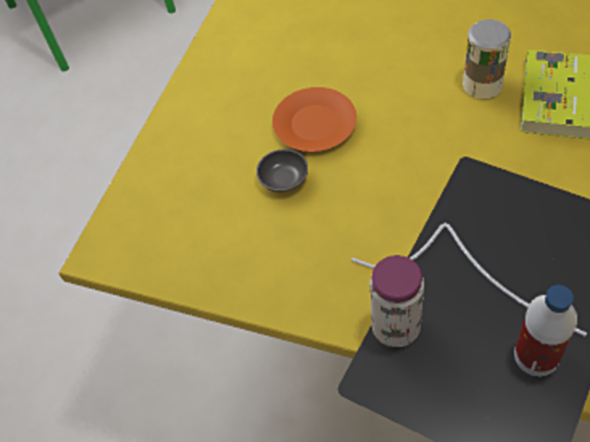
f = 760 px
Compute the norm of the vector from the jar @ (x=397, y=300) to the plate @ (x=315, y=118). Measure in metres. Format: JSON
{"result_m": 0.45}
how far is the bottle @ (x=545, y=331) from the spot at pixel (x=142, y=68) in real life
Measure in metres. Format: JSON
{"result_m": 1.69}
Give me the range from the camera to the spot at pixel (x=36, y=34). Measure in metres. Format: JSON
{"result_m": 2.42}
Please determine whether the plate @ (x=315, y=118) is closer to the camera than the bottle @ (x=545, y=331). Format: JSON
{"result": false}
Which is closer to the camera if you compare the spot at pixel (x=71, y=296) and the jar @ (x=397, y=300)? Format: JSON
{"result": "jar @ (x=397, y=300)"}
How do the spot at pixel (x=471, y=86) and the spot at pixel (x=261, y=5) compare, which is closer to the camera? Format: JSON
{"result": "spot at pixel (x=471, y=86)"}
